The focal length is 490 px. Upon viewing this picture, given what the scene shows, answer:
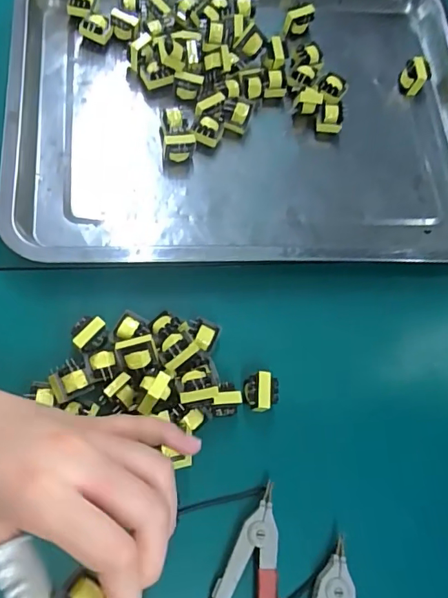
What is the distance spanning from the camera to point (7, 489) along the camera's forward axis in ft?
0.60

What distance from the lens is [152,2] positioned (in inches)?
17.40

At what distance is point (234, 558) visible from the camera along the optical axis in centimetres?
29.5

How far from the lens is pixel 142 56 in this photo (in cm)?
41.7

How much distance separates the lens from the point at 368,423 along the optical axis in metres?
0.37

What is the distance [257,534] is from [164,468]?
0.11 metres

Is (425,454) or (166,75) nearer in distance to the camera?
(425,454)

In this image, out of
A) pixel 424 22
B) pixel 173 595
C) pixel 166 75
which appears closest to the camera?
pixel 173 595

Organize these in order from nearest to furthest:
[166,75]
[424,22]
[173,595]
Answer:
1. [173,595]
2. [166,75]
3. [424,22]

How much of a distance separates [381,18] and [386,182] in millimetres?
179

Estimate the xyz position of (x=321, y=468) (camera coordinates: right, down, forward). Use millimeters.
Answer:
(70, 125, 362)

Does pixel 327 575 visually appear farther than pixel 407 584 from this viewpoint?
No

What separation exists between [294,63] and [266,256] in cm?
19.1

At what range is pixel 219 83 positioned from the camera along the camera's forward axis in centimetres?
41.6

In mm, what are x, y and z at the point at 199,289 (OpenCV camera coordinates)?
(-19, -6, 357)

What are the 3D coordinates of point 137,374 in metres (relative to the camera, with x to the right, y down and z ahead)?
(-0.058, 0.050, 0.311)

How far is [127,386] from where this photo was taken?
12.20 inches

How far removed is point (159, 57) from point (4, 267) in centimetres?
21.9

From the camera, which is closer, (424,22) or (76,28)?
(76,28)

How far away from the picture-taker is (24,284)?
1.134 ft

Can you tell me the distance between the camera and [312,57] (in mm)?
438

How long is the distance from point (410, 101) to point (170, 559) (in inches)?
16.85

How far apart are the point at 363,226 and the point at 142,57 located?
231mm
